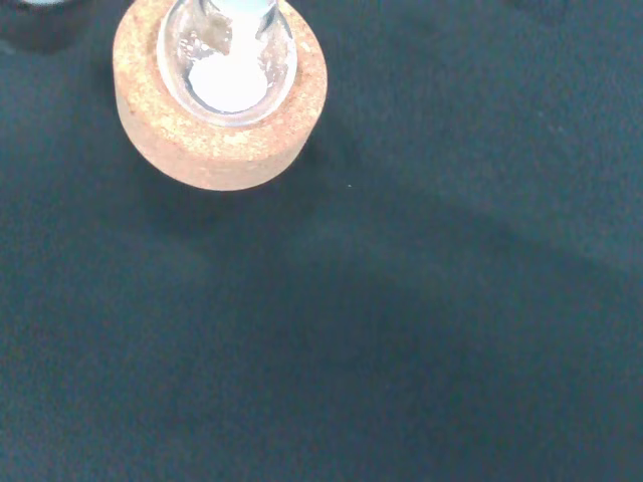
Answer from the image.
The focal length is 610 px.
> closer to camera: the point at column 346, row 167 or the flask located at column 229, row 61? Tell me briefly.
The flask located at column 229, row 61.
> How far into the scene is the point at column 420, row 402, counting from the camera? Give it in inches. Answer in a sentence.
The depth is 9.5in.
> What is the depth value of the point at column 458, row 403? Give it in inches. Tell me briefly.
Around 9.7in.
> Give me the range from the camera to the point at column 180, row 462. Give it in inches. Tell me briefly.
8.3in.
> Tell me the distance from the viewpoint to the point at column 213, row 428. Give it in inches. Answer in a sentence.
It's about 8.6in away.
